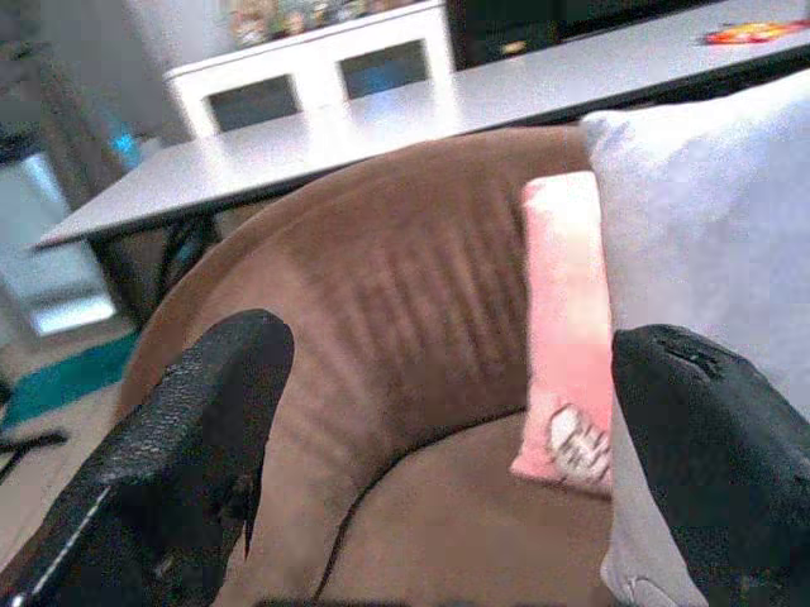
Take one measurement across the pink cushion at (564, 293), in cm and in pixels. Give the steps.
Actual size ~ 33.7 cm
Opposite edges: (561, 481), (566, 174)
Size in pixels = sqrt((566 - 561)**2 + (481 - 174)**2) = 307 px
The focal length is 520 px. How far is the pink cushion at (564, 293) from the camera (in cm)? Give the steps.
Distance from the camera = focal length * actual size / size in pixels = 520 * 33.7 / 307 = 57.1 cm
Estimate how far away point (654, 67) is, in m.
0.89
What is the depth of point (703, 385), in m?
0.07
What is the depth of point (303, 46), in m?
1.27
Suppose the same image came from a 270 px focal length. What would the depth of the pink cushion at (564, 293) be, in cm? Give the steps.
Distance from the camera = focal length * actual size / size in pixels = 270 * 33.7 / 307 = 29.6 cm
